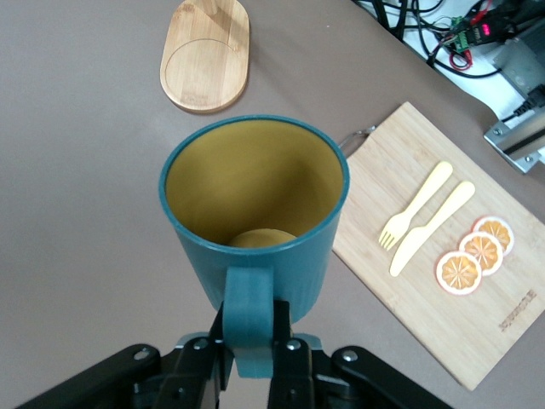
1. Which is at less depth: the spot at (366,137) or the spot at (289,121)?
The spot at (289,121).
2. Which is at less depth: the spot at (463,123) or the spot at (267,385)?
The spot at (267,385).
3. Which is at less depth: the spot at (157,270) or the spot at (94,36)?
The spot at (157,270).
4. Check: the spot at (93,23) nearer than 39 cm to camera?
No.
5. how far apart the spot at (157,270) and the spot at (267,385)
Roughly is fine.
21 cm.
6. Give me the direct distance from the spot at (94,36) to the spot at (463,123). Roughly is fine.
61 cm.
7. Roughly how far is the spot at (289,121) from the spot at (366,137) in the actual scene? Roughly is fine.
36 cm.
